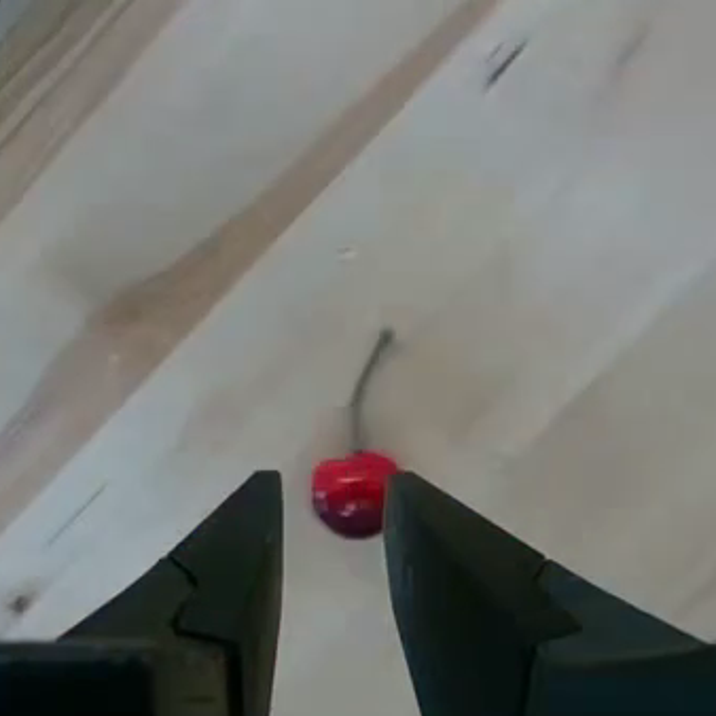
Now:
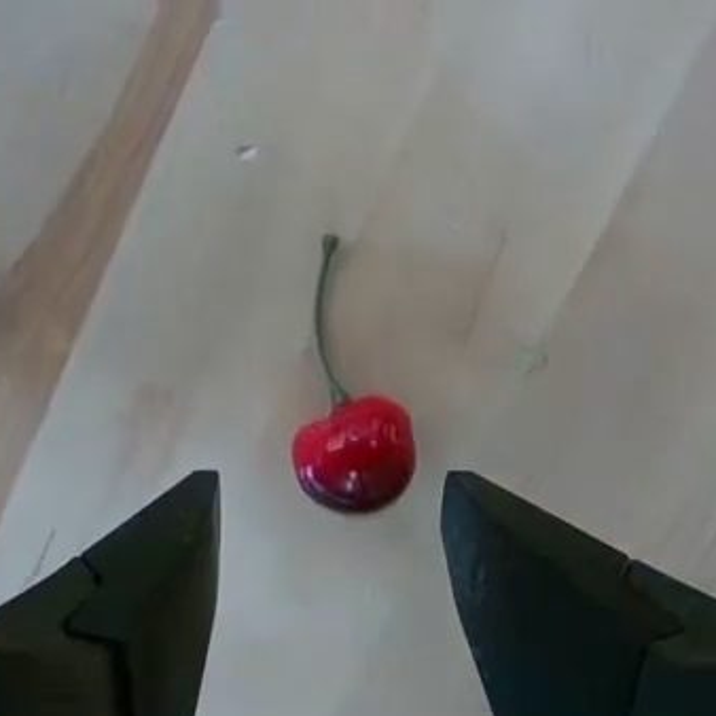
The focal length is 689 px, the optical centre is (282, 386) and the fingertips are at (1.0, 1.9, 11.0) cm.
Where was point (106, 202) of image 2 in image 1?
[233, 256]
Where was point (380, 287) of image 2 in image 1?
[410, 378]
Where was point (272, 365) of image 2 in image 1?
[314, 409]
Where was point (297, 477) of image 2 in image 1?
[312, 497]
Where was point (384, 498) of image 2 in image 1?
[370, 530]
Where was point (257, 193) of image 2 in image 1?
[343, 285]
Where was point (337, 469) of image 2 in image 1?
[342, 498]
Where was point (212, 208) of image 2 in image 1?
[308, 285]
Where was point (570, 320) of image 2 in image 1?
[538, 448]
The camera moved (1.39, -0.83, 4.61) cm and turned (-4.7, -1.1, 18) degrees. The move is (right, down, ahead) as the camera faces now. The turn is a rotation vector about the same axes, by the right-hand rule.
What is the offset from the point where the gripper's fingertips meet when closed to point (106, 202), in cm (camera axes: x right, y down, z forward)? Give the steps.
In image 1: (233, 256)
Lens distortion: small
With the camera's turn undone = (233, 256) rotated by (4.7, 1.1, -18) degrees = (198, 218)
Disparity in x = 198 - 106 = 92 px
Pixels from centre = 198 - 282 = -84 px
Depth = (focal length * move right - pixels from centre * move ahead) / disparity = (689 * 1.39 - (-84) * 4.61) / 92 = (957.71 - (-387.24)) / 92 = 1344.95 / 92 = 14.6 cm
Right of the camera = (x - centre x) * depth / focal length = (106 - 282) * 14.6 / 689 = -3.7 cm
Down from the camera = (y - centre y) * depth / focal length = (202 - 386) * 14.6 / 689 = -3.9 cm
From the fingertips = (right, down, depth) - fingertips = (-3.7, -3.9, 14.6) - (1.0, 1.9, 11.0) = (-4.7, -5.8, 3.6) cm
Between the fingers? no
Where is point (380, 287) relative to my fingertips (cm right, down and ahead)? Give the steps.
In image 1: (410, 378)
Lens distortion: small
With the camera's turn undone = (410, 378) rotated by (4.7, 1.1, -18) degrees = (407, 280)
Disparity in x = 407 - 380 = 27 px
Pixels from centre = 407 - 282 = 125 px
Depth = (focal length * move right - pixels from centre * move ahead) / disparity = (689 * 1.39 - 125 * 4.61) / 27 = (957.71 - 576.25) / 27 = 381.46 / 27 = 14.1 cm
Right of the camera = (x - centre x) * depth / focal length = (380 - 282) * 14.1 / 689 = 2.0 cm
Down from the camera = (y - centre y) * depth / focal length = (287 - 386) * 14.1 / 689 = -2.0 cm
From the fingertips = (right, down, depth) - fingertips = (2.0, -2.0, 14.1) - (1.0, 1.9, 11.0) = (1.0, -3.9, 3.1) cm
Between the fingers? no
